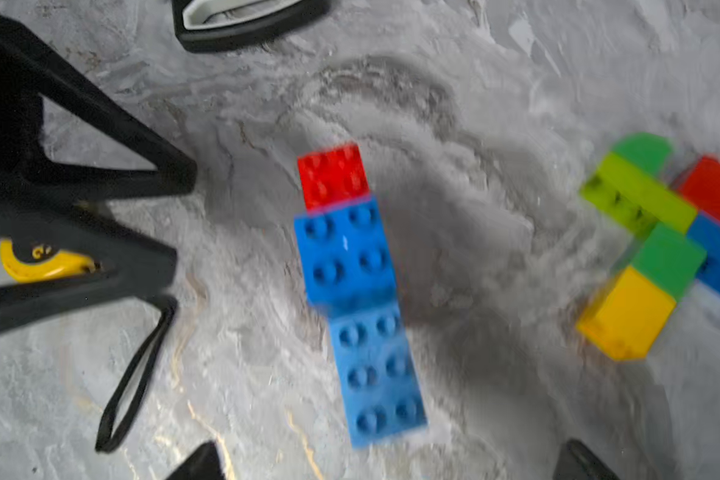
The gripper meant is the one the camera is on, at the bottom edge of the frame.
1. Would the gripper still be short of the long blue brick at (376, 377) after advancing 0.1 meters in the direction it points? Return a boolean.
False
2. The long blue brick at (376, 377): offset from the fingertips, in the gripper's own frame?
Left 0.008 meters, then down 0.037 meters, then forward 0.065 meters
